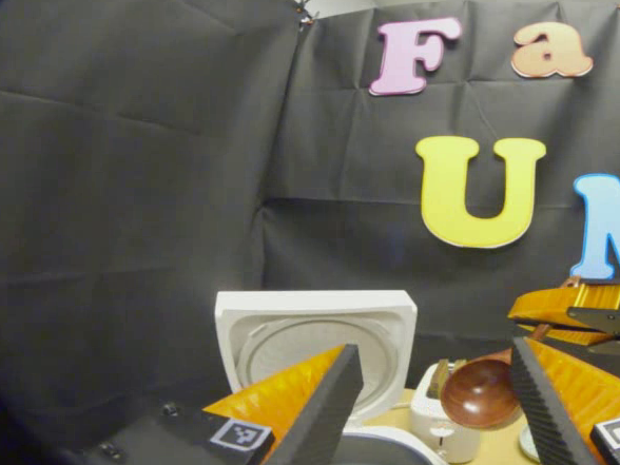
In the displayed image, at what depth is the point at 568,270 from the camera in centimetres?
66.9

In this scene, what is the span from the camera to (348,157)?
41.25 inches

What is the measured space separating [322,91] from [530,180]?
808mm

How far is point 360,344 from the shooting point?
437 millimetres

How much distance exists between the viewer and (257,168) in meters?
1.16

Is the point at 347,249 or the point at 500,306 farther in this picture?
the point at 347,249

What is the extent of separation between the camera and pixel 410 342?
448 millimetres

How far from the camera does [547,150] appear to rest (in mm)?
712

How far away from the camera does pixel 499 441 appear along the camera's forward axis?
0.54 m

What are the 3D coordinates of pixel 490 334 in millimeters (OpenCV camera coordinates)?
(464, 333, 782)

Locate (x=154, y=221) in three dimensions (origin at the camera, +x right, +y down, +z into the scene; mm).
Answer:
(-457, -21, 903)

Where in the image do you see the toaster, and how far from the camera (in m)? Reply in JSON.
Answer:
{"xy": [440, 433], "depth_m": 0.483}

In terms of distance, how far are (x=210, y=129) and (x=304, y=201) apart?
0.41 metres

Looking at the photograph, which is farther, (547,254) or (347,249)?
(347,249)

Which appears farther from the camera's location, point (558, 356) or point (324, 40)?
point (324, 40)

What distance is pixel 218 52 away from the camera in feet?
3.19

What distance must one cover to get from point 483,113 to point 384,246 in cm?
54.1

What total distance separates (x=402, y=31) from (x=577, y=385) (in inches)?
50.87
